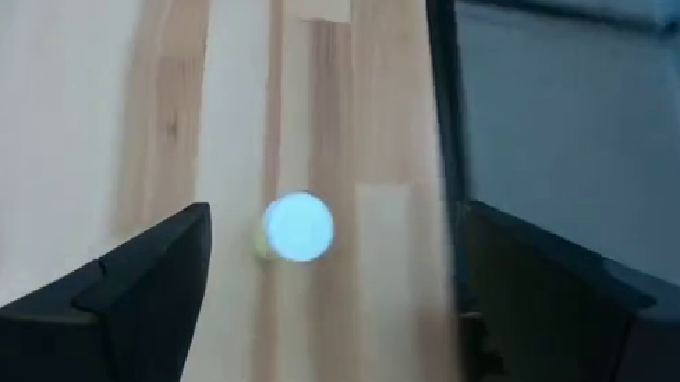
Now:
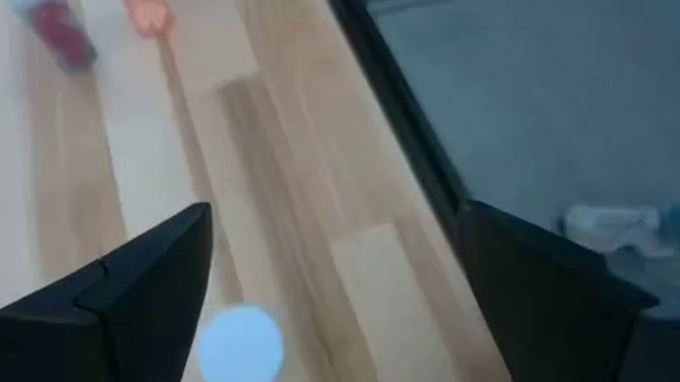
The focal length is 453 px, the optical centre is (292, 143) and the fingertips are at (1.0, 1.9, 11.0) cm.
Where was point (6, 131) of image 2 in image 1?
out of view
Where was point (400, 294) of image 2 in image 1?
[395, 243]
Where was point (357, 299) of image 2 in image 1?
[363, 233]
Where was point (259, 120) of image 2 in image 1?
[336, 62]
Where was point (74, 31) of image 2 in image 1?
out of view
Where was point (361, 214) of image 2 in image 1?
[389, 171]
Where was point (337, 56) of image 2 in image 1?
[416, 37]
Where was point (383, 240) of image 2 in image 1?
[397, 198]
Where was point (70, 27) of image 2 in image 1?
out of view
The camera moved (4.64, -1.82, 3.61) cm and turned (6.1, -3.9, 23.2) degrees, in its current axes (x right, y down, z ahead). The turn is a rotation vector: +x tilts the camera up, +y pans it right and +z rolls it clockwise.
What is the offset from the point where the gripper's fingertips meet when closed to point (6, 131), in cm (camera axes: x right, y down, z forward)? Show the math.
In image 1: out of view, so can't triangulate
Depth ≈ 23.5 cm
Right of the camera ≈ -15.0 cm
Down from the camera ≈ -0.6 cm
From the fingertips = (right, down, depth) − fingertips = (-15.0, -0.6, 23.5) − (1.0, 1.9, 11.0) = (-16.0, -2.5, 12.5) cm
Between the fingers? no
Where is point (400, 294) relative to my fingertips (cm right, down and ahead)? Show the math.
In image 1: (395, 243)
Lens distortion: small
Corrected for the turn = (395, 243) rotated by (-6.1, 3.9, -23.2) degrees = (473, 238)
Disparity in x = 473 − 400 = 73 px
Pixels from centre = 473 − 292 = 181 px
Depth = (focal length × move right − pixels from centre × move ahead) ÷ disparity = (453 × 4.64 − 181 × 3.61) ÷ 73 = (2101.92 − 653.41) ÷ 73 = 1448.51 ÷ 73 = 19.8 cm
Right of the camera = (x − centre x) × depth ÷ focal length = (400 − 292) × 19.8 ÷ 453 = 4.7 cm
Down from the camera = (y − centre y) × depth ÷ focal length = (294 − 143) × 19.8 ÷ 453 = 6.6 cm
From the fingertips = (right, down, depth) − fingertips = (4.7, 6.6, 19.8) − (1.0, 1.9, 11.0) = (3.7, 4.7, 8.8) cm
Between the fingers? no
